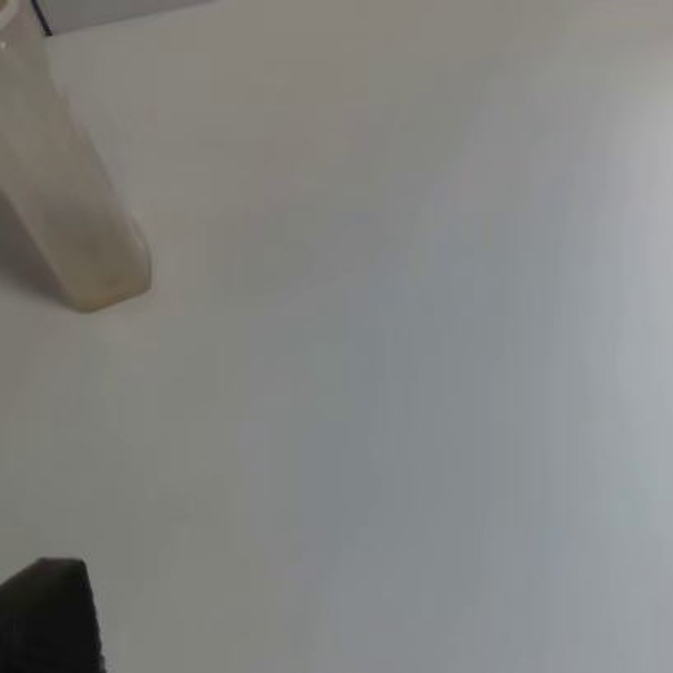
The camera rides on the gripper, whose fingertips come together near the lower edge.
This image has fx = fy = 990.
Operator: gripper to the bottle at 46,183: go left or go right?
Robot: The bottle at 46,183? left.
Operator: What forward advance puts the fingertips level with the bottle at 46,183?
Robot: About 338 millimetres, forward only.
